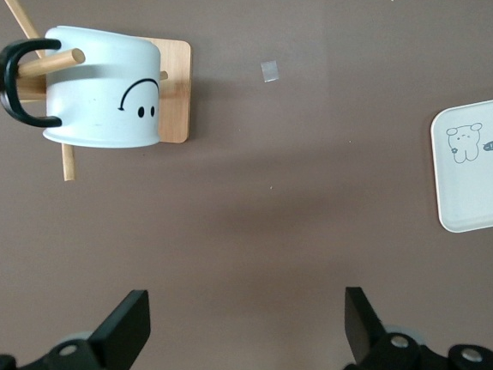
> what's the forward distance to the cup @ (102,100) from the fingertips along the gripper's axis
A) 8 cm B) 37 cm C) 18 cm D) 4 cm
A) 8 cm
> Along the viewing direction, how far away is the black handle @ (9,57)?
A) 21 cm B) 38 cm
A) 21 cm
> How far forward must the end effector still travel before its fingertips come level with the small pale scrap @ (270,71)?
A) 38 cm B) 21 cm
A) 38 cm
> Is the tool tip left of the small pale scrap @ (270,71)?
A) No B) Yes
B) Yes
> Left or right of the claw is the black handle @ (9,57)?
A) left B) right
A) left
> can u tell if the cup @ (102,100) is left or right of gripper
A) left B) right
A) left
